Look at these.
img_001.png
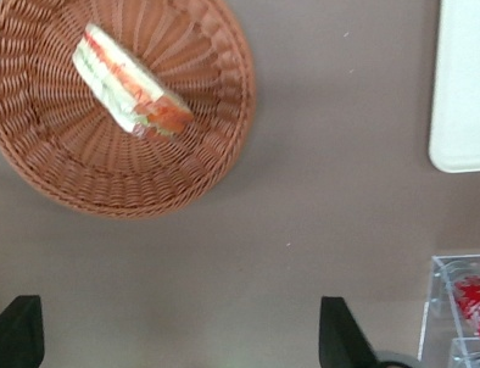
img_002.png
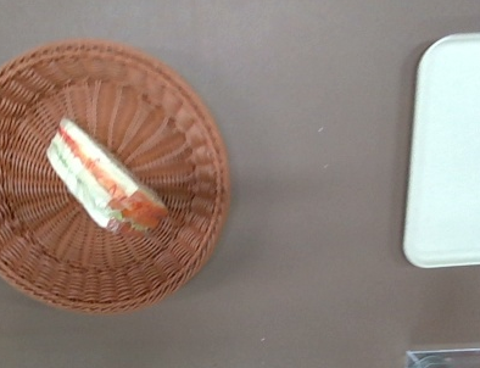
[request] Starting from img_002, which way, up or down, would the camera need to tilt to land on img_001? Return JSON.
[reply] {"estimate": "down"}
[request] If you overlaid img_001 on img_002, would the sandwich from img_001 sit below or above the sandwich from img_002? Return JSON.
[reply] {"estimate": "above"}
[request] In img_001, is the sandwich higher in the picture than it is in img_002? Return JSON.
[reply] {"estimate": "yes"}
